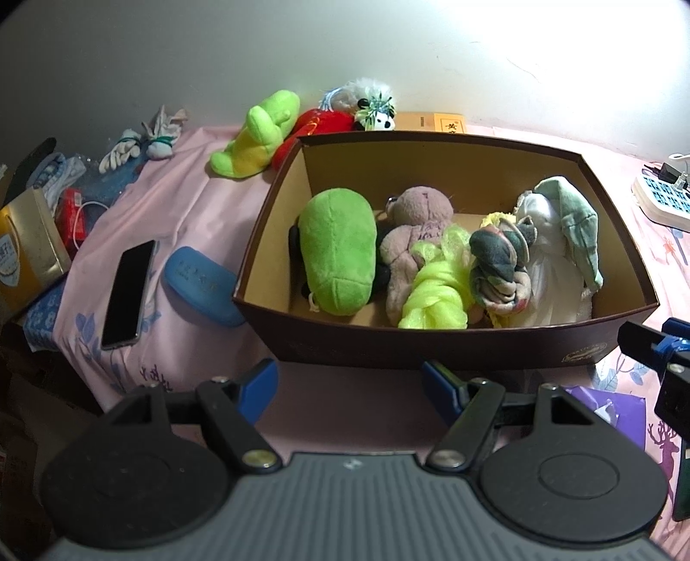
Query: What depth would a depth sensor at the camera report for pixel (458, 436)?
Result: 0.068 m
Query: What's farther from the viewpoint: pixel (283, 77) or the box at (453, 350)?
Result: pixel (283, 77)
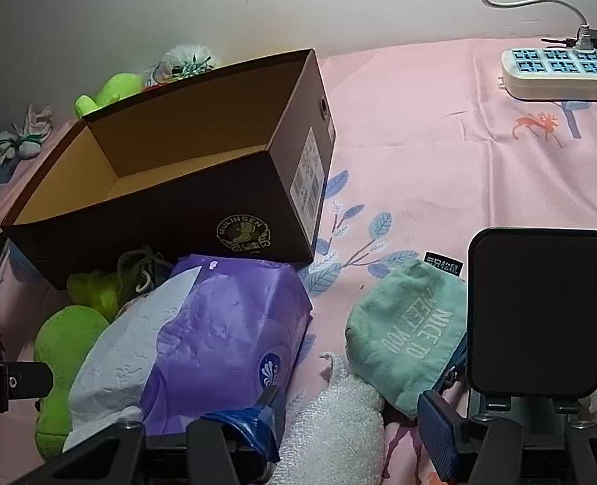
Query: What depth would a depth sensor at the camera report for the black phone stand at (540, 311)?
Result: 0.174 m
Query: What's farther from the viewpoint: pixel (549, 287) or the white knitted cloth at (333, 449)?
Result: the white knitted cloth at (333, 449)
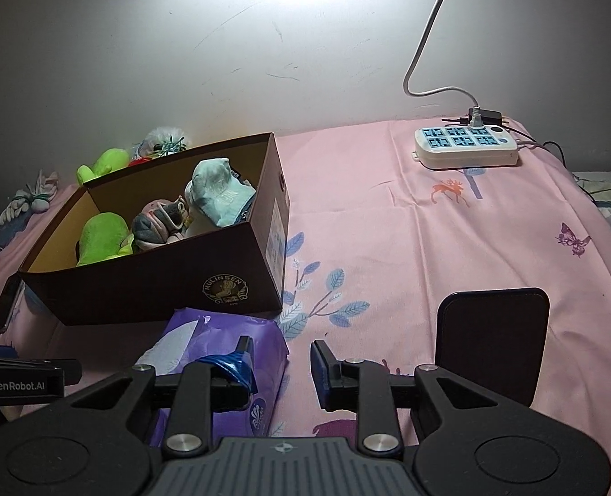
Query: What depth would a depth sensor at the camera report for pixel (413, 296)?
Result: 0.312 m
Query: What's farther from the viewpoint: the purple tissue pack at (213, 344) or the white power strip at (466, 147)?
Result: the white power strip
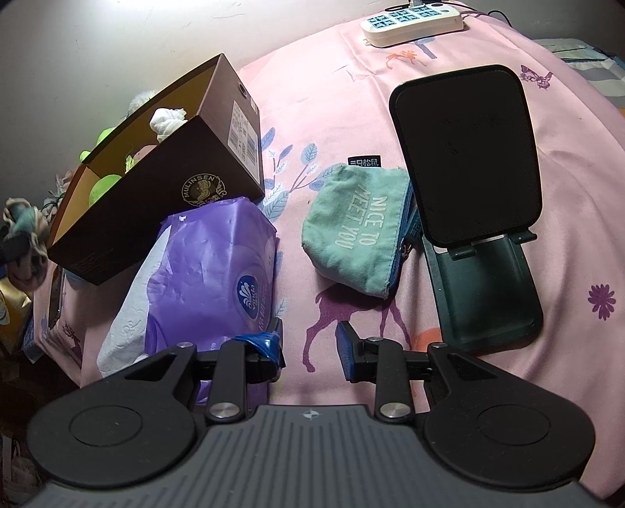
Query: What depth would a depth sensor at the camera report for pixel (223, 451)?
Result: 0.043 m
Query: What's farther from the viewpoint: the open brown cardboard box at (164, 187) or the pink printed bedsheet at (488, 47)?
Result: the pink printed bedsheet
